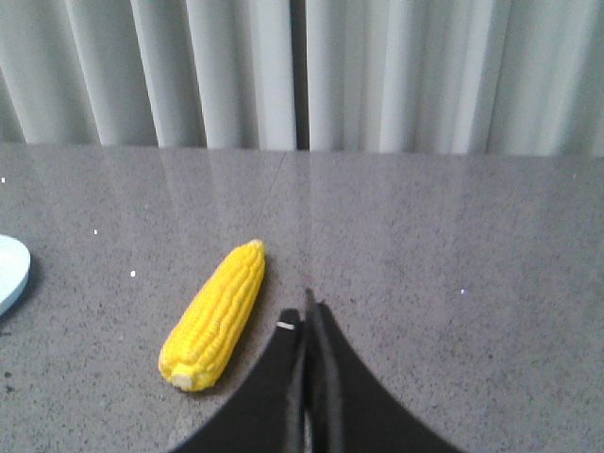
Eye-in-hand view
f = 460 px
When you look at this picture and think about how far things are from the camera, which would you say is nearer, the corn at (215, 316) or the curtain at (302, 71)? the corn
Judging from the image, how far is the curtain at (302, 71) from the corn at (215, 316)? 47.6 centimetres
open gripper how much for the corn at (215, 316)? 5.0 centimetres
